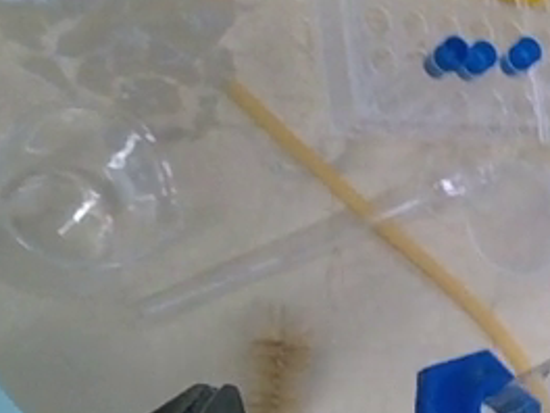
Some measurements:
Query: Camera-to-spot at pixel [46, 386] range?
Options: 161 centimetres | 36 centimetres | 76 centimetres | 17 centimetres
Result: 36 centimetres
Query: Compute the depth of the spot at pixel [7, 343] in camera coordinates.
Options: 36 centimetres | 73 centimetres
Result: 36 centimetres
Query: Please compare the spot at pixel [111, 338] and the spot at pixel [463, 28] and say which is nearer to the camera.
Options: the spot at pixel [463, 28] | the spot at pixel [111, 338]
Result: the spot at pixel [111, 338]
